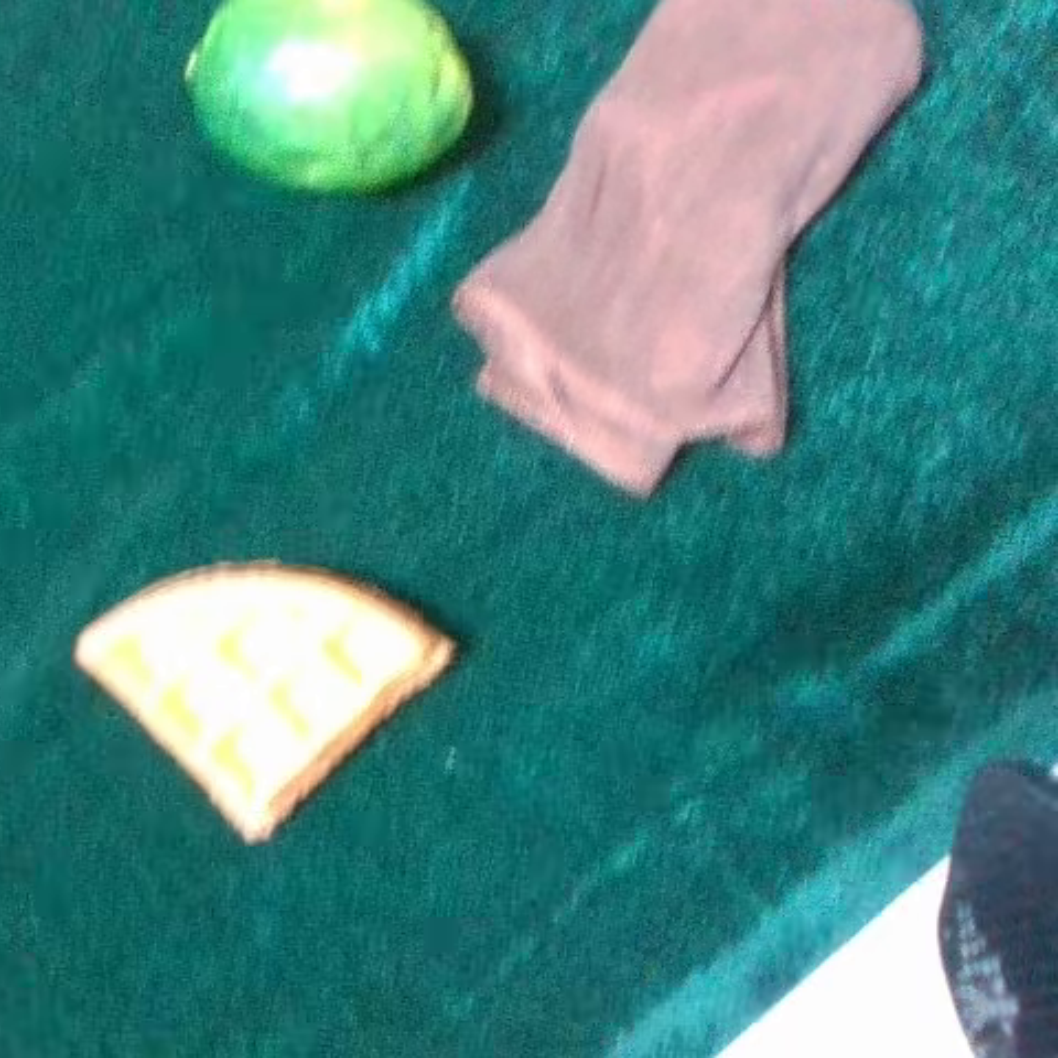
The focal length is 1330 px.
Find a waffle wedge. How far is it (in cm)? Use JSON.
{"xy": [265, 684], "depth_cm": 41.3}
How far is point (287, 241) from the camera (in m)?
0.454
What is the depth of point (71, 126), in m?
0.459
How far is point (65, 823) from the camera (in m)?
0.435
